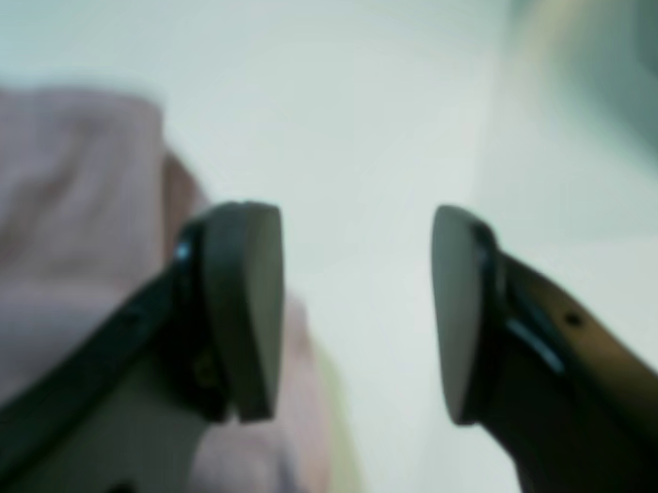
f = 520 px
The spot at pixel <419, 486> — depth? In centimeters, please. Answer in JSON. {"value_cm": 20.0}
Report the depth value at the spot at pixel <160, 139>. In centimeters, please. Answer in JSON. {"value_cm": 25.3}
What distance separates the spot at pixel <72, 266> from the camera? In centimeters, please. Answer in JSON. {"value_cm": 20.9}
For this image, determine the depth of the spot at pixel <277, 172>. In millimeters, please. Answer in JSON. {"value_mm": 256}
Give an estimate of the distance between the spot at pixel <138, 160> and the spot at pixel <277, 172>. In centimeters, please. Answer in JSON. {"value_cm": 6.3}
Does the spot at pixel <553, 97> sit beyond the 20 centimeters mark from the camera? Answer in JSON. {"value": true}
